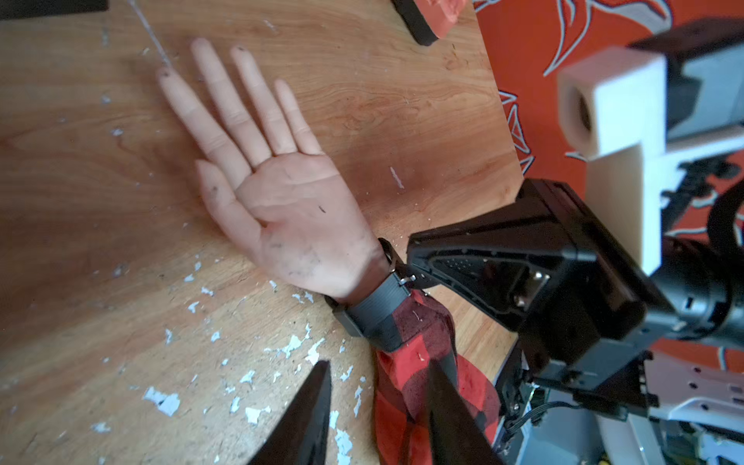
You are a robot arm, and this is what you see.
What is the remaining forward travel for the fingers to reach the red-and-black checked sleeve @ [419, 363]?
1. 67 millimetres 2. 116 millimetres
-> 1.
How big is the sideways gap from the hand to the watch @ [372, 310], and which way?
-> Left by 2 millimetres.
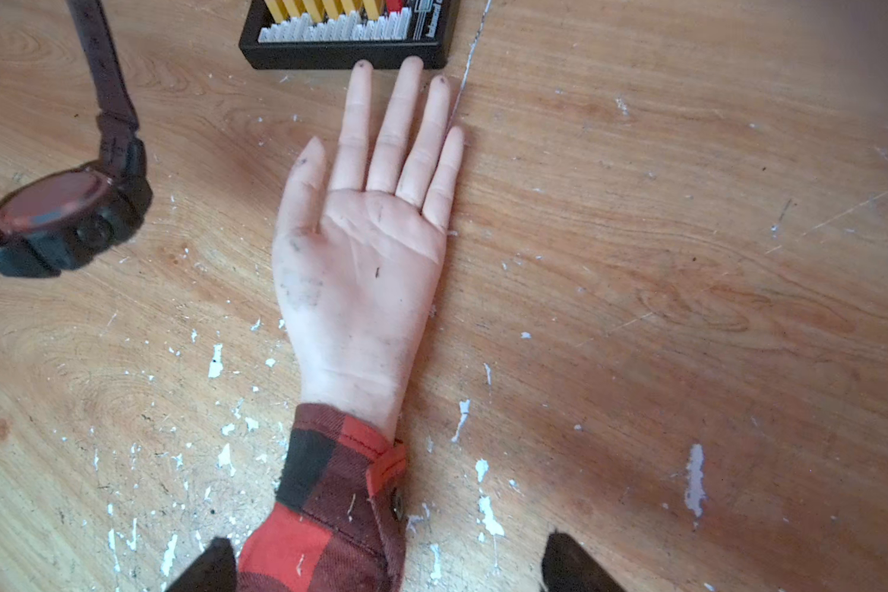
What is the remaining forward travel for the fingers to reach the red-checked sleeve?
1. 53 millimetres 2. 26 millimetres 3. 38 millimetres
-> 3.
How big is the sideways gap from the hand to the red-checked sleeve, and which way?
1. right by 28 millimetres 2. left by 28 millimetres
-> 2.
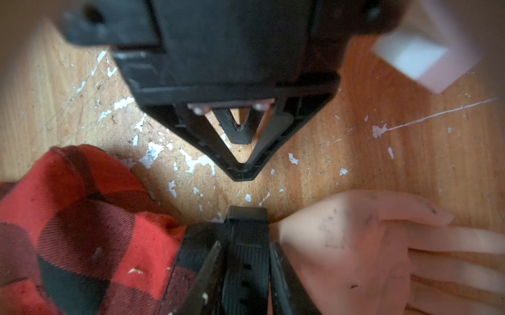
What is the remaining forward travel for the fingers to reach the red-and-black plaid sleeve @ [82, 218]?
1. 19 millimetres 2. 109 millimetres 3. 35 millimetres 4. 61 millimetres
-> 1.
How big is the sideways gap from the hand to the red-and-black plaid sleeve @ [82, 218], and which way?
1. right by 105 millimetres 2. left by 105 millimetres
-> 2.
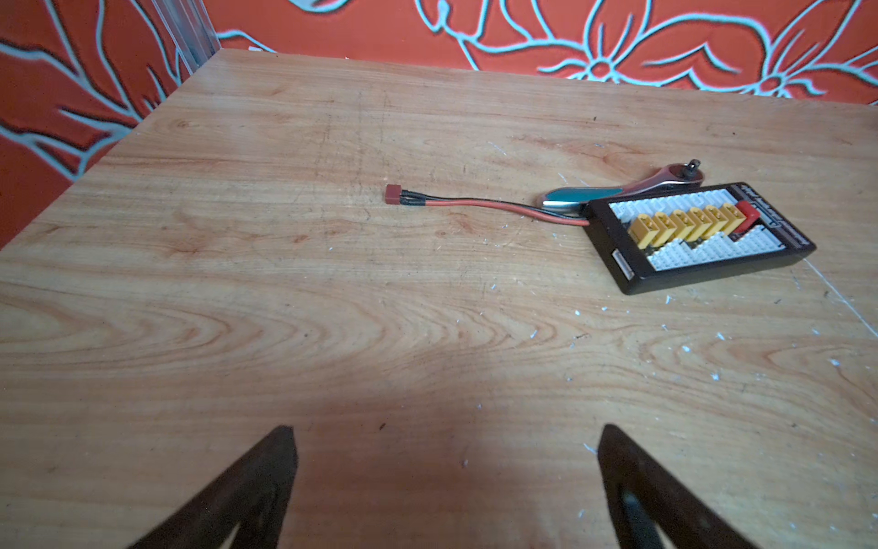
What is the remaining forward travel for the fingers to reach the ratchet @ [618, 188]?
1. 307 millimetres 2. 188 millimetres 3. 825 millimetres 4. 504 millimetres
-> 2.
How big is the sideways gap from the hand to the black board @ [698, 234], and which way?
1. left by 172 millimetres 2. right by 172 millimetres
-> 2.
